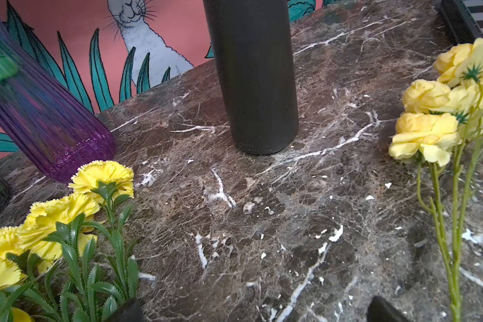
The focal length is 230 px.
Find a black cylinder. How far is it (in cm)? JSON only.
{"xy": [246, 11], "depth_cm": 20.1}
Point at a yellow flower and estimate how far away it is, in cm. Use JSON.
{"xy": [109, 172], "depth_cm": 28.2}
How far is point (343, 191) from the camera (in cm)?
27.0
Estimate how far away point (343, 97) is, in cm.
37.2
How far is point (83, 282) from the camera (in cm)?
22.7
